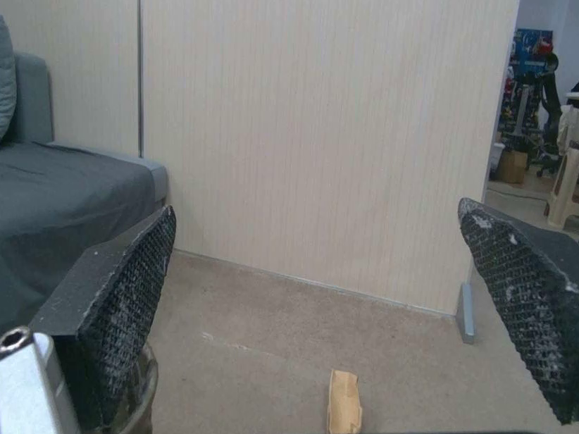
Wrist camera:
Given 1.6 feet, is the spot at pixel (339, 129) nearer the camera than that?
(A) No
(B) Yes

(A)

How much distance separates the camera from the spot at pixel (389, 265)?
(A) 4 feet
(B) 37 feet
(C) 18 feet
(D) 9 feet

(A)

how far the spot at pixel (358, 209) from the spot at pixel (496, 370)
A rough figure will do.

2 feet

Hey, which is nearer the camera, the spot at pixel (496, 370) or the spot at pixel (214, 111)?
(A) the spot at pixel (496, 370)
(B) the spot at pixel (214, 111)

(A)

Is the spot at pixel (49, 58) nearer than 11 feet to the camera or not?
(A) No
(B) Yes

(B)

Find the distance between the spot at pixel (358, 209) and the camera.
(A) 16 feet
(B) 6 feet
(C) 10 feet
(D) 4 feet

(D)

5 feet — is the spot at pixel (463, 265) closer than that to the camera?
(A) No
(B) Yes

(B)

